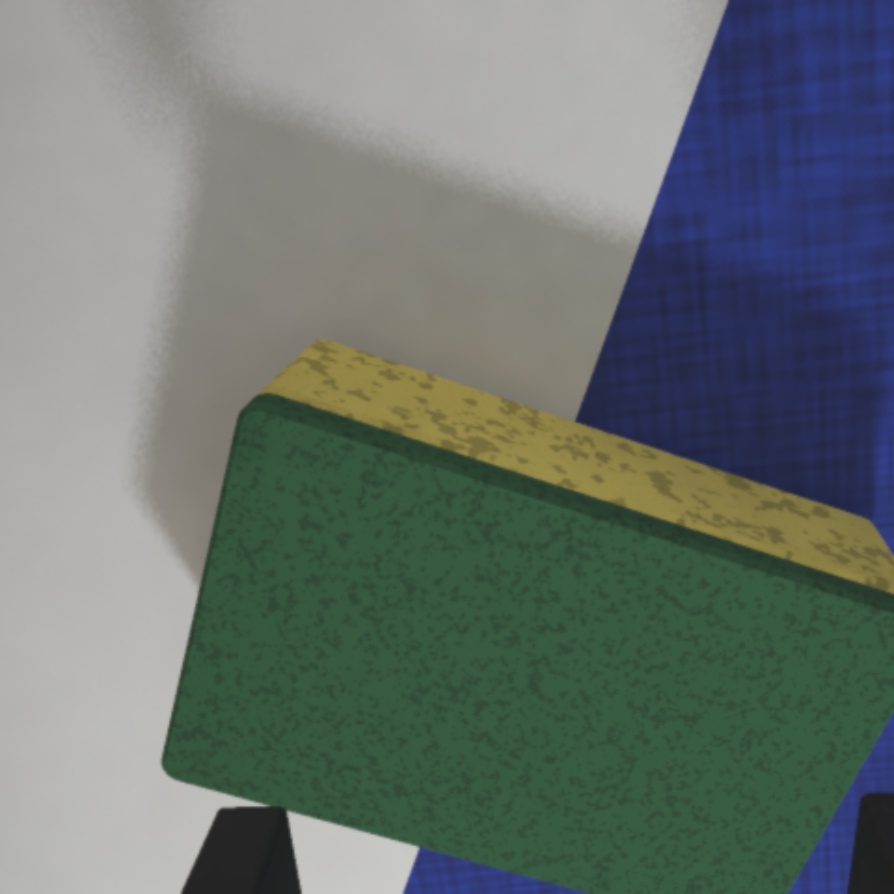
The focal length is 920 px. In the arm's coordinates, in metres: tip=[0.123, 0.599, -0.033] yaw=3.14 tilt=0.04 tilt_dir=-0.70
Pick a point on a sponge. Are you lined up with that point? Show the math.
Sponge: pixel (531, 639)
Where the gripper would land: (579, 663)
Offset right in the picture ≈ -0.007 m
Offset up in the picture ≈ 0.004 m
Picture right, in the arm's axes = (cos(yaw), sin(yaw)) = (cos(3.14), sin(3.14)) = (-1.000, 0.002)
Picture up, in the arm's axes = (-sin(yaw), cos(yaw)) = (-0.002, -1.000)
Move = offset right × picture right + offset up × picture up = -0.007 × (-1.000, 0.002) + 0.004 × (-0.002, -1.000) = (0.007, -0.004) m
Target = tip + move = (0.123, 0.599) + (0.007, -0.004) = (0.130, 0.595) m
Distance to move = √(0.007² + (-0.004)²) = 0.008 m
Lined up (within 0.02 m)? 0.008 < 0.02, so yes
